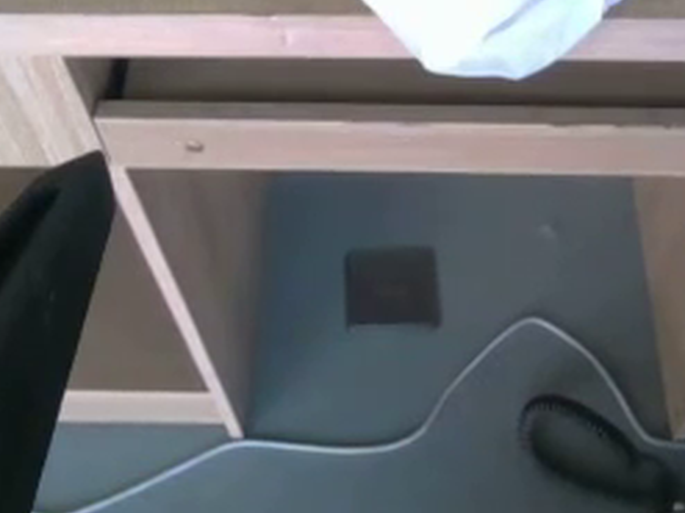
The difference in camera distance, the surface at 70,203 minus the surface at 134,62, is -16.7 inches.
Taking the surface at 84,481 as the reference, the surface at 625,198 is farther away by 6.3 inches.
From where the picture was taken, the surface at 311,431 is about 41.7 inches away.
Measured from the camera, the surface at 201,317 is 32.7 inches away.
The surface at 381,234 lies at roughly 46.8 inches from the camera.
